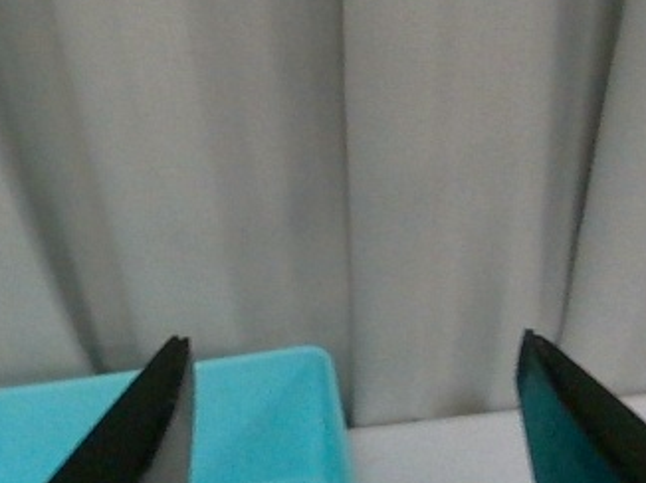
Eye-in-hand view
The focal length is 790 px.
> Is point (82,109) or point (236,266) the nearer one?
point (82,109)
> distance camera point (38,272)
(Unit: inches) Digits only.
16.0
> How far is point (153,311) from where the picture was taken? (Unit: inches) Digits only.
17.5
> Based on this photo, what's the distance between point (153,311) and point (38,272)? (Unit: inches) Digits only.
2.7
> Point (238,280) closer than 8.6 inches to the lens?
No
